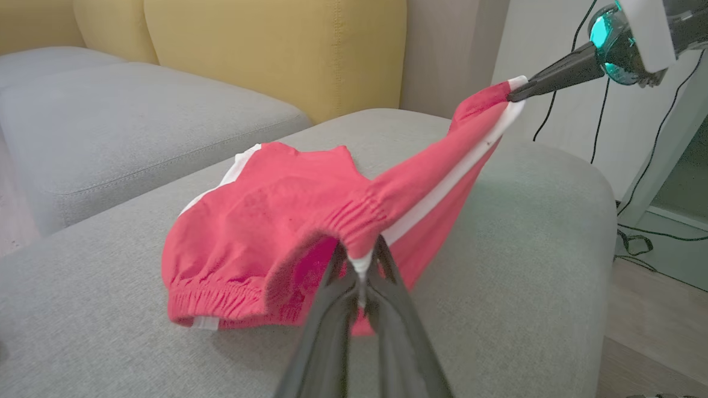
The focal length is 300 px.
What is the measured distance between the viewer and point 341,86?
75.8cm

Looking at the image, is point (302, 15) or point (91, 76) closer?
point (302, 15)

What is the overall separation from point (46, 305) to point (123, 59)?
5.498ft

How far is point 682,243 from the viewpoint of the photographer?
72.0cm

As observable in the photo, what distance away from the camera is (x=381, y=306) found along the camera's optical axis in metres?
0.074

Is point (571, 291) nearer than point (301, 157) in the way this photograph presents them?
Yes

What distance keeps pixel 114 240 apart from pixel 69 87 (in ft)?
3.021

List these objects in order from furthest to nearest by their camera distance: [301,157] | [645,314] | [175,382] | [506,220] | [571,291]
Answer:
[645,314]
[301,157]
[506,220]
[571,291]
[175,382]

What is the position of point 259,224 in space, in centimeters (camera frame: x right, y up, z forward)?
(-8.4, -2.3, 26.4)

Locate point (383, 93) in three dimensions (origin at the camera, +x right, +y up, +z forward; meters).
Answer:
(0.088, 0.308, 0.875)

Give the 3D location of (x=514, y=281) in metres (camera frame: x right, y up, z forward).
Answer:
(0.143, -0.073, 0.252)

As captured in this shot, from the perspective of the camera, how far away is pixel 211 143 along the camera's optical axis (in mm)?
589

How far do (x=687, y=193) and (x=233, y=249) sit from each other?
3.415 ft

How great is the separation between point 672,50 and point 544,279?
0.197m

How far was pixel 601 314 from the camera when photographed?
0.238m

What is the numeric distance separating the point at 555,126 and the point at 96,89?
1393 mm

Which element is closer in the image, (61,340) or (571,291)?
(61,340)

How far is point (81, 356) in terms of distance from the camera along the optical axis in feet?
0.593

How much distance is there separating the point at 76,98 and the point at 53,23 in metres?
1.823

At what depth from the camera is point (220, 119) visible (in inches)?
25.32

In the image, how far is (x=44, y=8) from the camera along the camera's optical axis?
1790 millimetres

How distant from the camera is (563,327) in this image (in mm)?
221

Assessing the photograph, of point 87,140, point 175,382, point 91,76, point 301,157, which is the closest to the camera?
point 175,382
